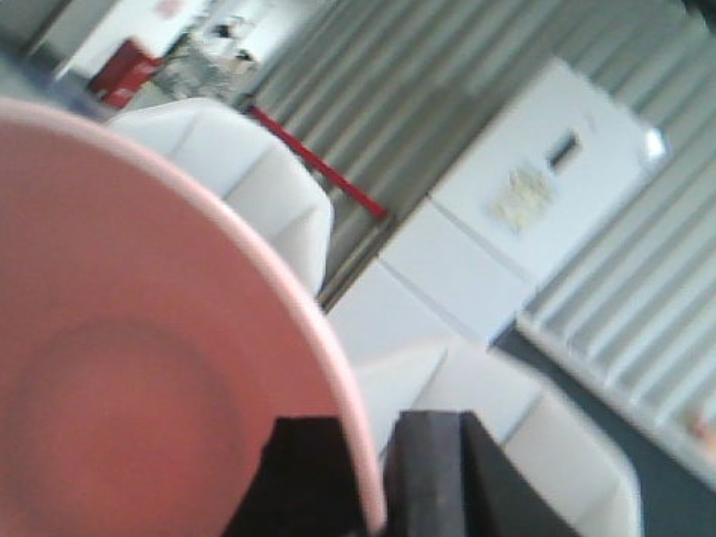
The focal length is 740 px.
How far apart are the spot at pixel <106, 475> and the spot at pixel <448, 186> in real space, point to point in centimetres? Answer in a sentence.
I get 284.2 cm.
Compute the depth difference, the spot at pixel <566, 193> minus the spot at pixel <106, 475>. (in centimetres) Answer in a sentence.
The spot at pixel <566, 193> sits 270.8 cm further back.
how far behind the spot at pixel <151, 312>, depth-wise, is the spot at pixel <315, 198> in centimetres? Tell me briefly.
Roughly 135.1 cm.
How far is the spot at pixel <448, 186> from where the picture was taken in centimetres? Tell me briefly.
Close to 294.3 cm.
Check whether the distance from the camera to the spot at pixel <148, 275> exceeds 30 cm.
No.
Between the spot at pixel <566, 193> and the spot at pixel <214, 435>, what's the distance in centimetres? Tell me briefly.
285.4 cm or so.
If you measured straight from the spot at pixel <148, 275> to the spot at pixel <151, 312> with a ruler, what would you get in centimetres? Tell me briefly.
Roughly 1.1 cm in a straight line.
